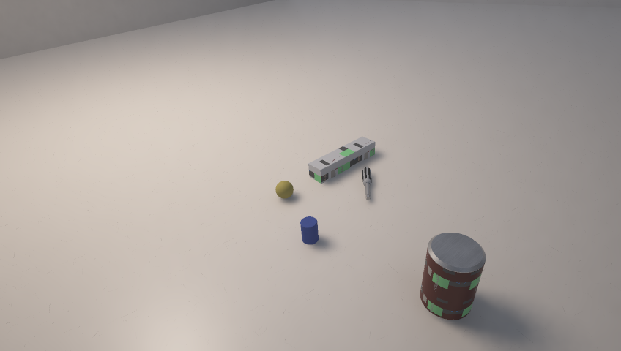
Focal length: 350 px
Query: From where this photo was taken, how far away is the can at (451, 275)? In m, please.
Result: About 0.455 m.
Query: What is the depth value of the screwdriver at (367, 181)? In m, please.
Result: Close to 0.783 m.
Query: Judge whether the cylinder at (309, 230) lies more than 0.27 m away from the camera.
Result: Yes
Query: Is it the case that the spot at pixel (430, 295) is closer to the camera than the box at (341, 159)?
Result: Yes
